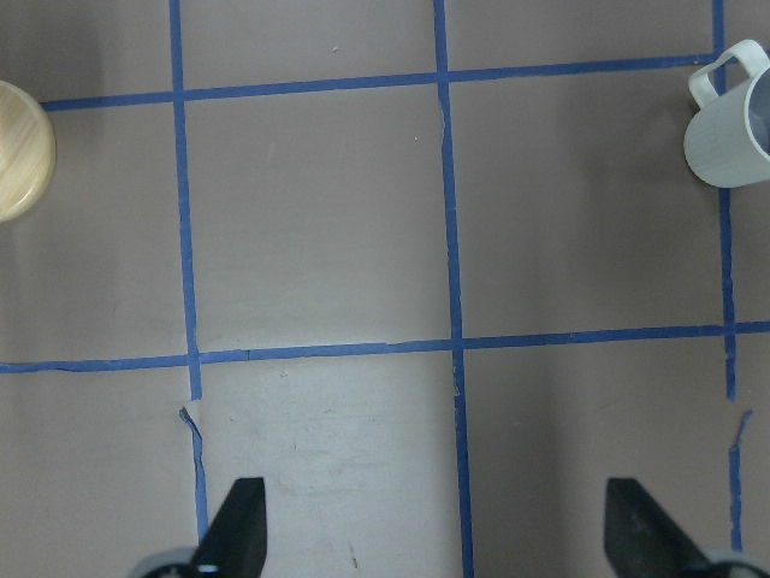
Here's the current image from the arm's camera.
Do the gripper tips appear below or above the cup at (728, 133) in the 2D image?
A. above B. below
B. below

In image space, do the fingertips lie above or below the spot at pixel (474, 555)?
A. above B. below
A. above

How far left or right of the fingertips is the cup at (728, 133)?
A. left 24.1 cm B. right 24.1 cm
B. right 24.1 cm

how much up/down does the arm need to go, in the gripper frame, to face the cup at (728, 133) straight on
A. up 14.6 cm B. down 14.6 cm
A. up 14.6 cm

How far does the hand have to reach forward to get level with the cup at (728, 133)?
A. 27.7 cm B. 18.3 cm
A. 27.7 cm

